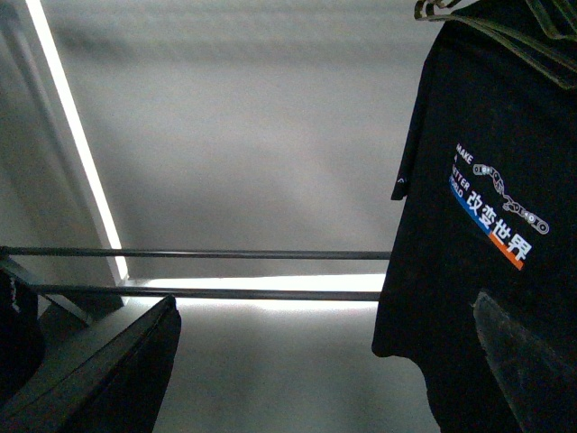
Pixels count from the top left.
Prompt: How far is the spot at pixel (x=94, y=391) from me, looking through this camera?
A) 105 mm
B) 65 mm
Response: B

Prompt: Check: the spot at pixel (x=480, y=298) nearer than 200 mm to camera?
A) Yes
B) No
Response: A

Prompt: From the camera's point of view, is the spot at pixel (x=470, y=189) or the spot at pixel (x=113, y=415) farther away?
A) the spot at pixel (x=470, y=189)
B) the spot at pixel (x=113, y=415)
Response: A

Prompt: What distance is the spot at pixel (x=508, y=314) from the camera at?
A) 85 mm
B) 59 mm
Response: A

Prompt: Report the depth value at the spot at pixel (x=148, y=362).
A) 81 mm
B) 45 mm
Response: A

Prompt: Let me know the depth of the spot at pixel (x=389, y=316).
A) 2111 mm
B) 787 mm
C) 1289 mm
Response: B

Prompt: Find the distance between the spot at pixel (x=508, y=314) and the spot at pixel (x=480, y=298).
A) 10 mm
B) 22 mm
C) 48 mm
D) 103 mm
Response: A

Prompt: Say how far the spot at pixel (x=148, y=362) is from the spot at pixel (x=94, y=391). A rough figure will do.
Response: 17 mm

